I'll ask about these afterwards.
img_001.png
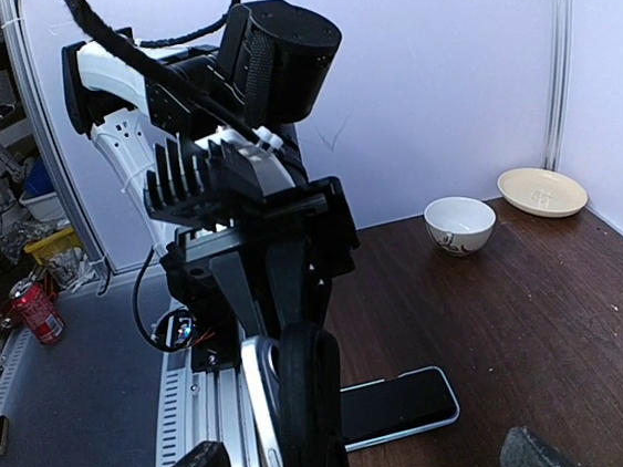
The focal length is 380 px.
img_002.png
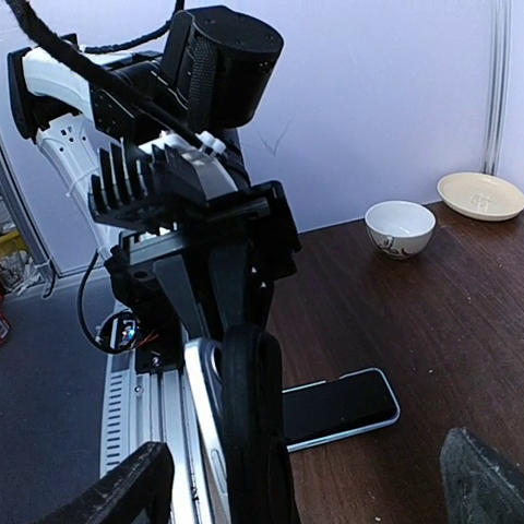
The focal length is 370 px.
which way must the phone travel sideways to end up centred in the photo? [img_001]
left

